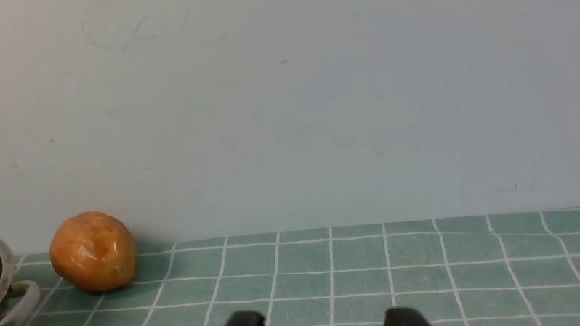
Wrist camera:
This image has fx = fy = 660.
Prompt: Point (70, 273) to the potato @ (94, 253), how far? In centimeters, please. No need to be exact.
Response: 3cm or so.

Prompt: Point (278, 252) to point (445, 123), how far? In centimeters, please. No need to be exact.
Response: 18cm or so.

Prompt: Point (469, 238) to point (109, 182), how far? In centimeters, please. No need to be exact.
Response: 32cm or so.

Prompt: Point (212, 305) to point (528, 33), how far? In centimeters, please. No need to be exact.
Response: 33cm or so.

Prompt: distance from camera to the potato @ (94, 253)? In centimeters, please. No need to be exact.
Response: 53cm from the camera.

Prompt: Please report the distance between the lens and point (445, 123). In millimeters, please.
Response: It's 569mm away.

